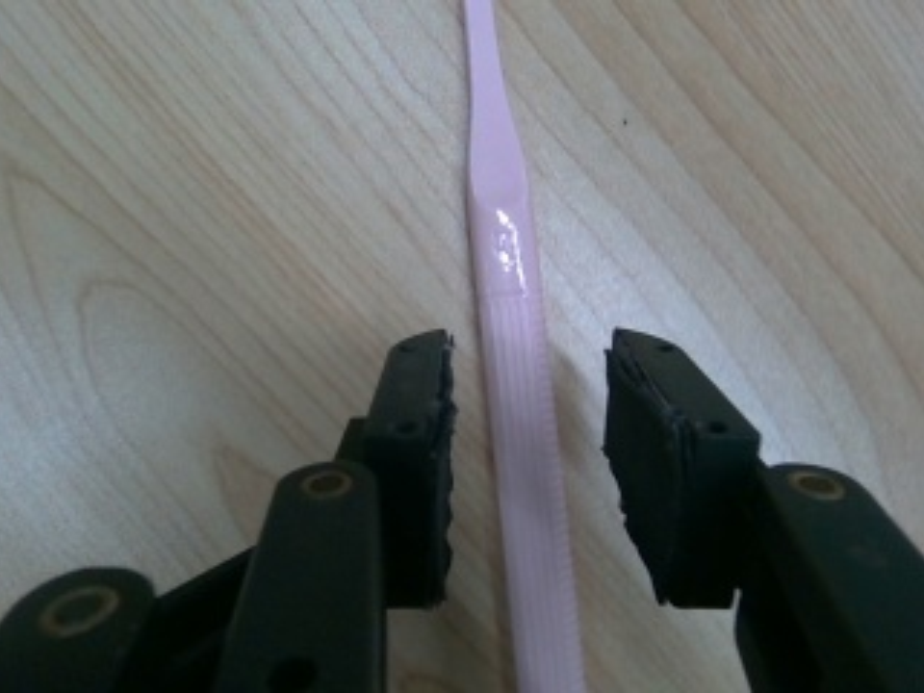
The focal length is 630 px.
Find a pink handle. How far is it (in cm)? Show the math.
Location: (515, 290)
Edge pixels: (483, 350), (546, 344)
Apparent size = sqrt((546 - 483)^2 + (350 - 344)^2) = 63 px
Actual size ≈ 1.3 cm
Depth = focal length * actual size / apparent size = 630 * 1.3 / 63 = 13.0 cm
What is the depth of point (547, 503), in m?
0.126
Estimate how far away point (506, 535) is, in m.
0.126
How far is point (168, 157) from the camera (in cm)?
12.9
